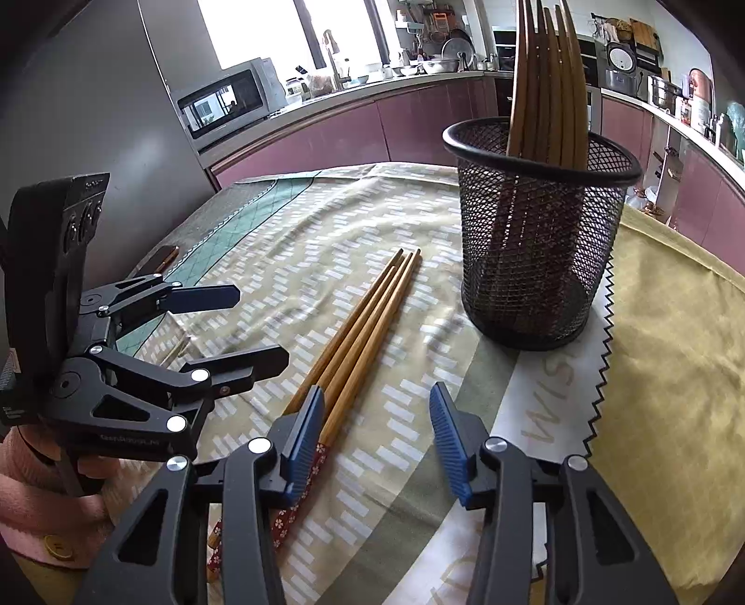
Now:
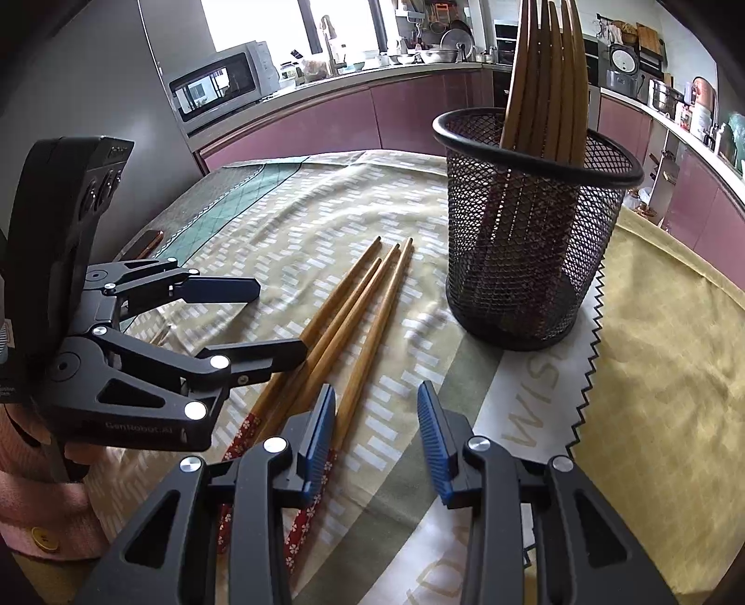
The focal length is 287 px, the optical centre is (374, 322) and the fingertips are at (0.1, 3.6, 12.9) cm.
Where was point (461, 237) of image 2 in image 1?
[474, 243]
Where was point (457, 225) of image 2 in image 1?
[470, 232]
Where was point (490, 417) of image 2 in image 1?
[508, 416]
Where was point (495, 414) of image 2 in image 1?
[513, 413]
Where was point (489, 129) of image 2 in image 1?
[496, 138]
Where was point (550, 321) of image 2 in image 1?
[563, 320]
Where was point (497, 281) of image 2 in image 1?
[511, 283]
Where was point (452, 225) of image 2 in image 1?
[465, 231]
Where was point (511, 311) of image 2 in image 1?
[525, 312]
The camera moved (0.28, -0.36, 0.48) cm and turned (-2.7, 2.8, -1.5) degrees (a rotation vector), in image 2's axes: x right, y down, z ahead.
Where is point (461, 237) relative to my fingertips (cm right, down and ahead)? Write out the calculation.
Match in image 1: (474, 243)
Lens distortion: small
Without the rotation = (474, 243) rotated by (2.7, -2.8, 1.5) degrees = (462, 232)
Parallax in y = 232 − 237 = -5 px, too small to triangulate
Depth by eye ≈ 11.4 cm
Right of the camera ≈ 3.7 cm
Down from the camera ≈ -3.6 cm
Offset = (right, down, depth) − fingertips = (3.7, -3.6, 11.4) − (0.1, 3.6, 12.9) = (3.6, -7.2, -1.5) cm
Between the fingers? no
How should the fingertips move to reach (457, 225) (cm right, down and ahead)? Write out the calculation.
Match in image 1: (470, 232)
Lens distortion: small
Without the rotation = (470, 232) rotated by (2.7, -2.8, 1.5) degrees = (459, 221)
Parallax in y = 221 − 225 = -4 px, too small to triangulate
Depth by eye ≈ 11.2 cm
Right of the camera ≈ 3.5 cm
Down from the camera ≈ -4.1 cm
Offset = (right, down, depth) − fingertips = (3.5, -4.1, 11.2) − (0.1, 3.6, 12.9) = (3.4, -7.7, -1.7) cm
Between the fingers? no
